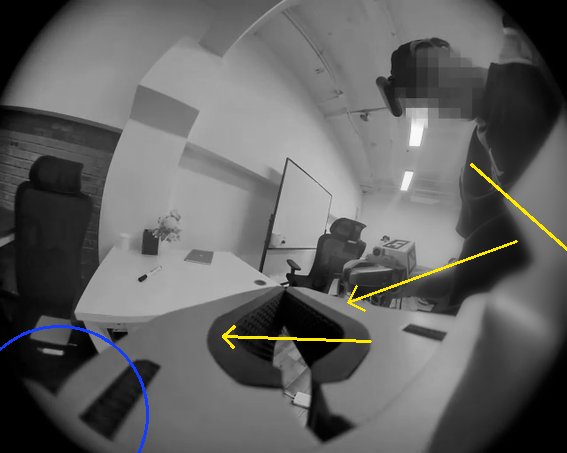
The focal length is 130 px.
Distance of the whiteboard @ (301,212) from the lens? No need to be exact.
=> 159 centimeters
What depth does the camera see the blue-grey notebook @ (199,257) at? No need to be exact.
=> 75 centimeters
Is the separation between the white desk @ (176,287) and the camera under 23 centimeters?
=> no
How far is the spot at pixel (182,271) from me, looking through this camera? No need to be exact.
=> 53 centimeters
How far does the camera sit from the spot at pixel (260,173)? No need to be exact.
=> 123 centimeters
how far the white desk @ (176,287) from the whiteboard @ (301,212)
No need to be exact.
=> 140 centimeters
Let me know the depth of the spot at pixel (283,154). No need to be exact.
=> 142 centimeters
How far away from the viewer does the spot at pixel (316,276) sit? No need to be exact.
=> 111 centimeters
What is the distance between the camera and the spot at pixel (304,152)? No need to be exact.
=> 172 centimeters
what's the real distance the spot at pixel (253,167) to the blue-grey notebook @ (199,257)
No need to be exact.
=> 88 centimeters
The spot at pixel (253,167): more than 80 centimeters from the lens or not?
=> yes
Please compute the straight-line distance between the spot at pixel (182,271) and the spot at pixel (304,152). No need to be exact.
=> 187 centimeters
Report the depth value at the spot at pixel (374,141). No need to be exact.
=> 253 centimeters
